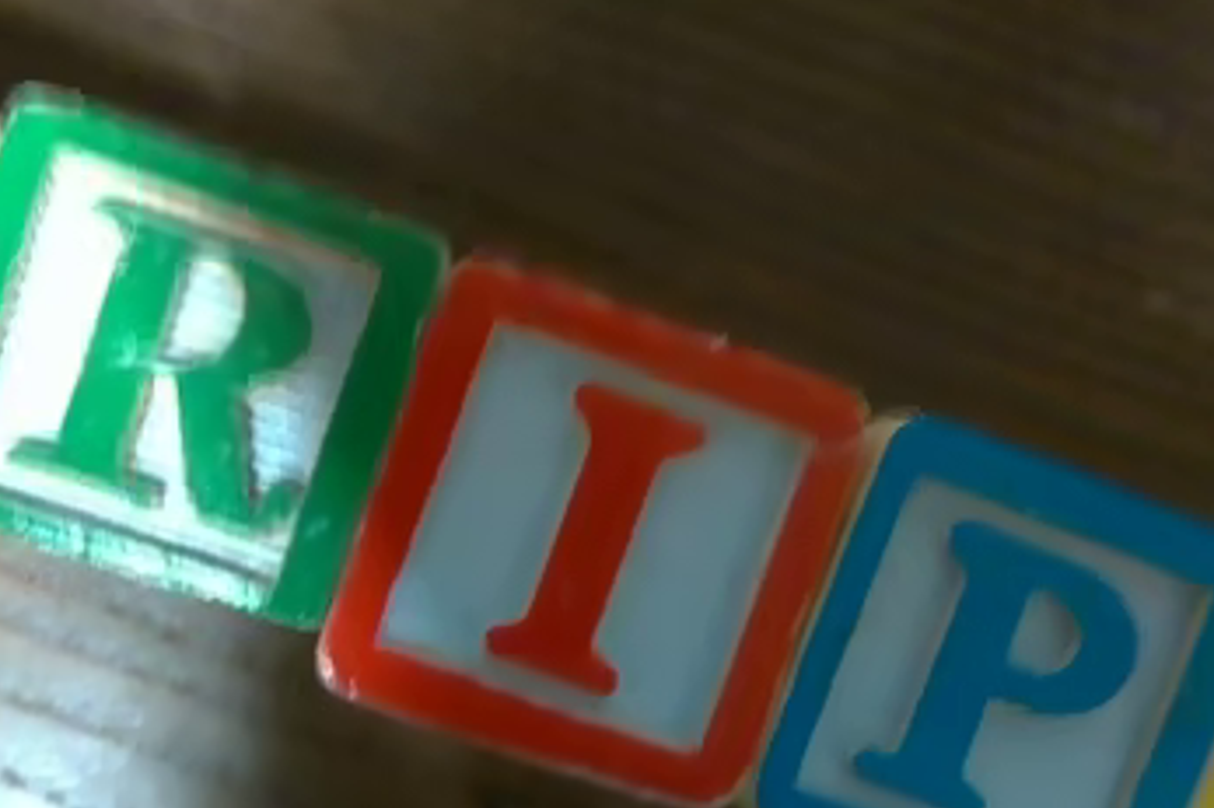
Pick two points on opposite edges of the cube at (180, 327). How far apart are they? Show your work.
Actual size ≈ 2.7 cm
Edge pixels: (101, 563), (237, 162)
Apparent size = √((237 - 101)² + (563 - 162)²) = 423 px
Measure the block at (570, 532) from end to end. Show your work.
Actual size ≈ 3.0 cm
Edge pixels: (381, 465), (807, 616)
Apparent size = √((807 - 381)² + (616 - 465)²) = 452 px
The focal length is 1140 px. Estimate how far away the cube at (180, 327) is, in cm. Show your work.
Depth = focal length × actual size / apparent size = 1140 × 2.7 / 423 = 7.3 cm
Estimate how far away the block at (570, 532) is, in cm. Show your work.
Depth = focal length × actual size / apparent size = 1140 × 3.0 / 452 = 7.6 cm
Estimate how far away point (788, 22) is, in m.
0.104
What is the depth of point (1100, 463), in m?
0.107
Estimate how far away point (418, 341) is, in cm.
7.4
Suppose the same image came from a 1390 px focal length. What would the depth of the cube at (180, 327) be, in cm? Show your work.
Depth = focal length × actual size / apparent size = 1390 × 2.7 / 423 = 8.9 cm
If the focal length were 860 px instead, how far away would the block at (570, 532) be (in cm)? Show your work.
Depth = focal length × actual size / apparent size = 860 × 3.0 / 452 = 5.7 cm
